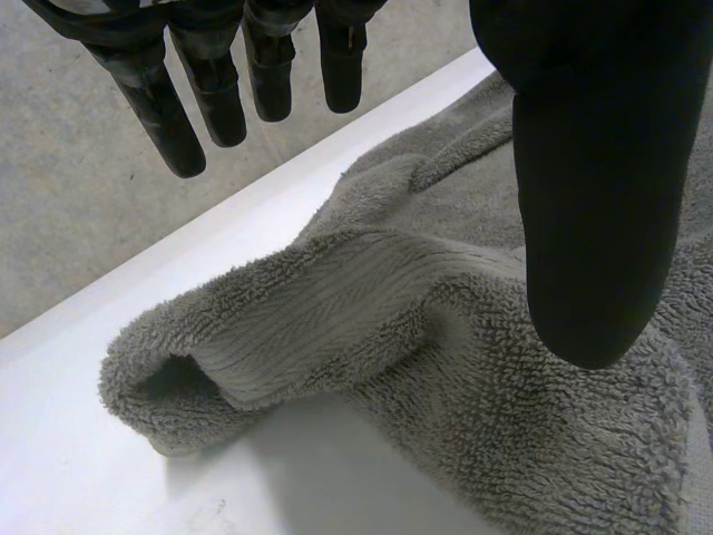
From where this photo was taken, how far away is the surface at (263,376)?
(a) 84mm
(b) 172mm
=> (b)
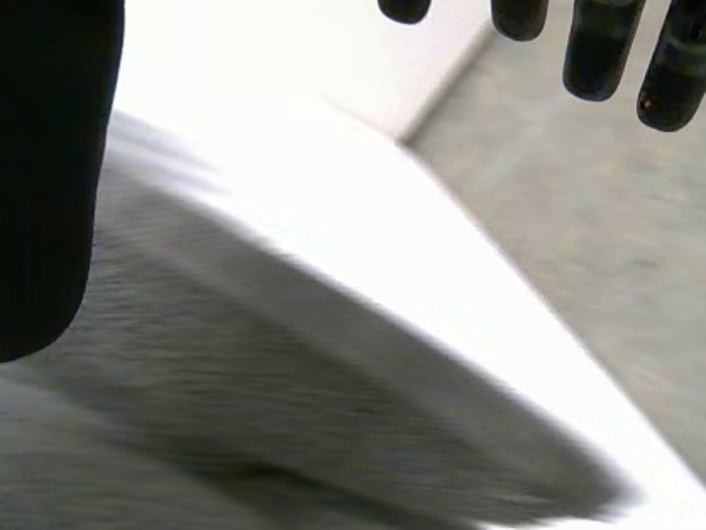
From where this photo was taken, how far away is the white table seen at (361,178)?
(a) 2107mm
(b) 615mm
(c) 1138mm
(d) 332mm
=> (b)
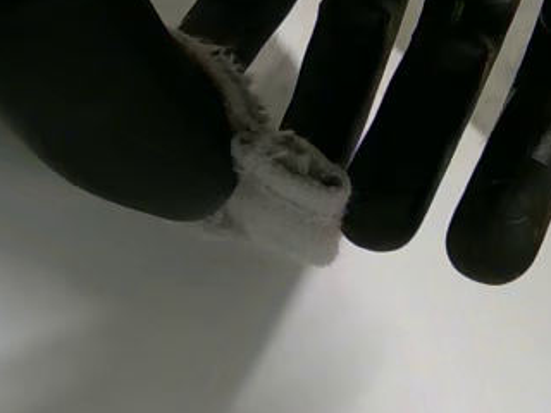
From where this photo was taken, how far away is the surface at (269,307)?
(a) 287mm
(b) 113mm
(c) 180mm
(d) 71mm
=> (a)
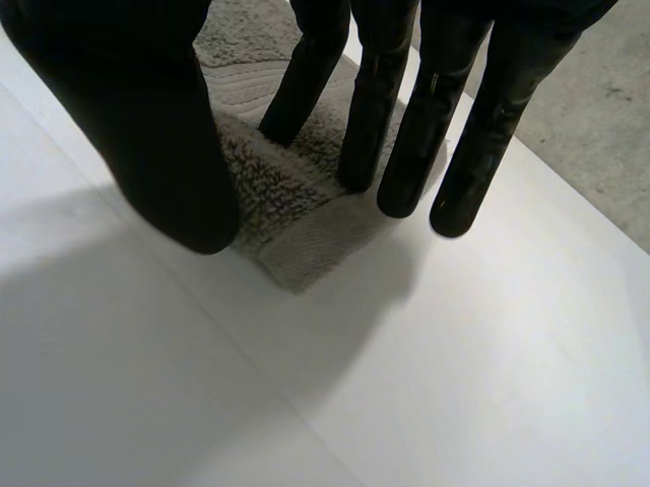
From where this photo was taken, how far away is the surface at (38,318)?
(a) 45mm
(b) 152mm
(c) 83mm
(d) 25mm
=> (c)
